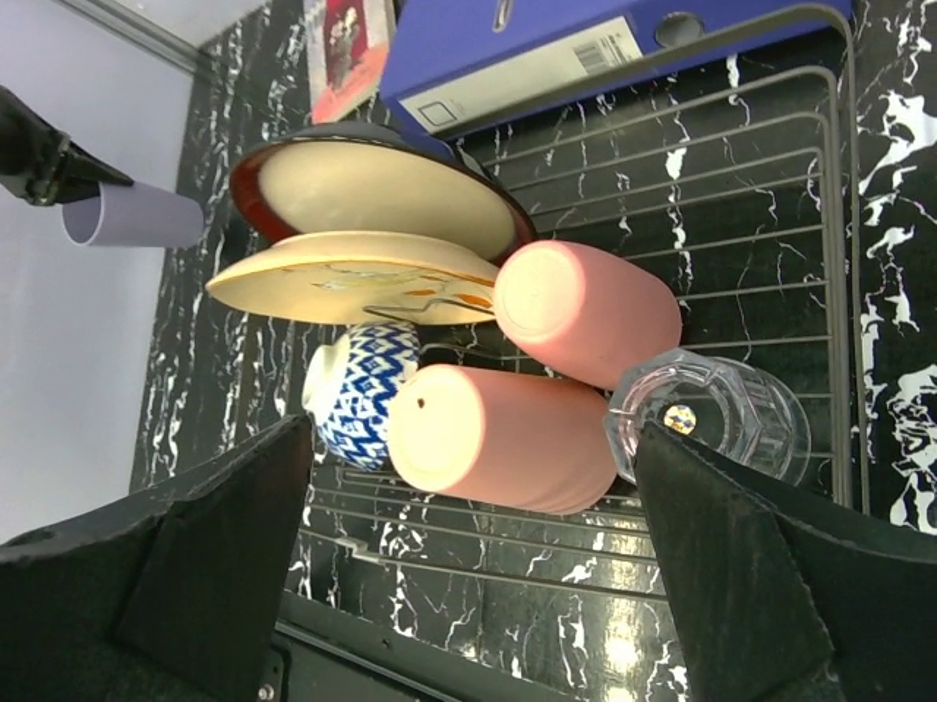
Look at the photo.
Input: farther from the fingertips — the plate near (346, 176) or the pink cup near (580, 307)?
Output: plate
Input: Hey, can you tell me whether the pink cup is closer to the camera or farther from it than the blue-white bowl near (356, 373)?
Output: closer
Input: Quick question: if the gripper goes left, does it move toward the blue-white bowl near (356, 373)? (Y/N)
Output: Y
